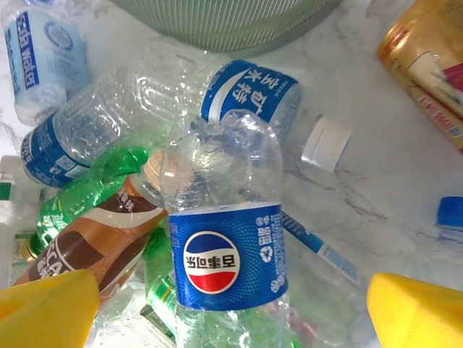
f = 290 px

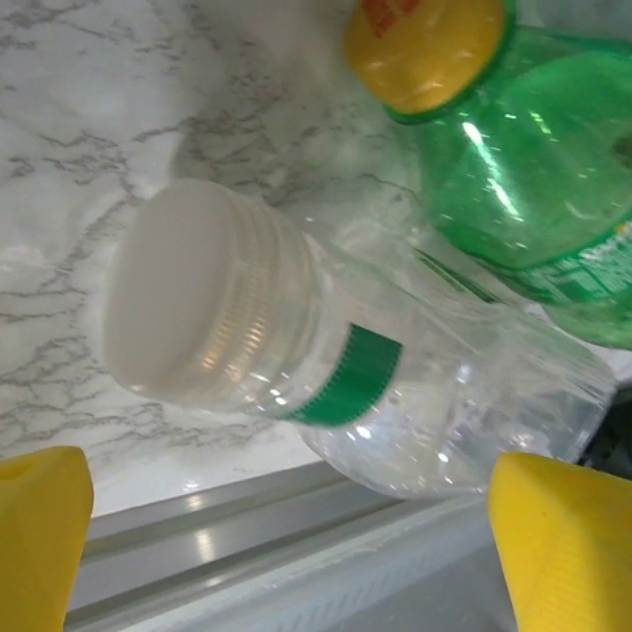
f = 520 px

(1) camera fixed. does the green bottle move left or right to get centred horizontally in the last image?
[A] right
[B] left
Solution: B
